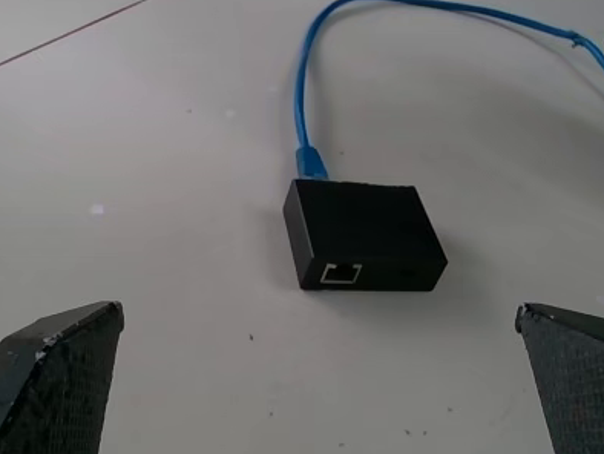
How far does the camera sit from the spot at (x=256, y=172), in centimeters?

27.2 centimeters

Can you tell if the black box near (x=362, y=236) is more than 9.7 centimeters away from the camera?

Yes

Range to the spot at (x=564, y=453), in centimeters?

8.8 centimeters

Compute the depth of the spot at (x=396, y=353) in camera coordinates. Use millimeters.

216 millimeters

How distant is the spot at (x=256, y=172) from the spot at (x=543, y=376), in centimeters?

19.0 centimeters

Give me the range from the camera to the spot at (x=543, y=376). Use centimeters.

9.7 centimeters

